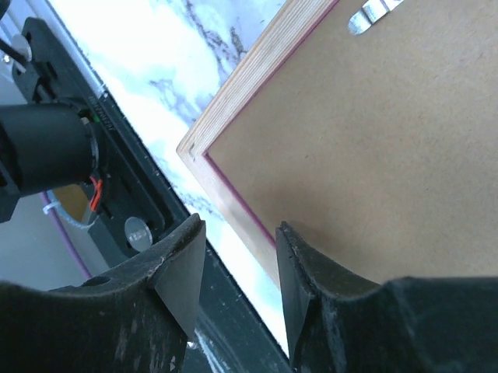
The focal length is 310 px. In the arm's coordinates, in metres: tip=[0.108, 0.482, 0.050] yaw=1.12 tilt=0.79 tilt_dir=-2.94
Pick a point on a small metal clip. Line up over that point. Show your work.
Small metal clip: pixel (367, 13)
Going straight down, the gripper lands at: (265, 212)
Error right in the image ≈ 0.047 m
Error up in the image ≈ 0.093 m
Image right, in the arm's axes = (cos(yaw), sin(yaw)) = (cos(1.12), sin(1.12)) = (0.436, 0.900)
Image up, in the arm's axes = (-sin(yaw), cos(yaw)) = (-0.900, 0.436)
Move = error right * image right + error up * image up = 0.047 * (0.436, 0.900) + 0.093 * (-0.900, 0.436) = (-0.063, 0.083) m
Goal = tip + move = (0.108, 0.482) + (-0.063, 0.083) = (0.045, 0.565) m
Length of the move = sqrt((-0.063)^2 + 0.083^2) = 0.104 m
Lined up to begin with (within 0.02 m)? 0.104 >= 0.02, so no
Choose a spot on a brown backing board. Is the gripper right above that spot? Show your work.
Brown backing board: pixel (363, 145)
Going straight down, the gripper lands at: (265, 212)
Error right in the image ≈ 0.048 m
Error up in the image ≈ 0.040 m
Image right, in the arm's axes = (cos(yaw), sin(yaw)) = (cos(1.12), sin(1.12)) = (0.436, 0.900)
Image up, in the arm's axes = (-sin(yaw), cos(yaw)) = (-0.900, 0.436)
Move = error right * image right + error up * image up = 0.048 * (0.436, 0.900) + 0.040 * (-0.900, 0.436) = (-0.015, 0.061) m
Goal = tip + move = (0.108, 0.482) + (-0.015, 0.061) = (0.093, 0.543) m
Length of the move = sqrt((-0.015)^2 + 0.061^2) = 0.063 m
Lined up (within 0.02 m)? 0.063 >= 0.02, so no
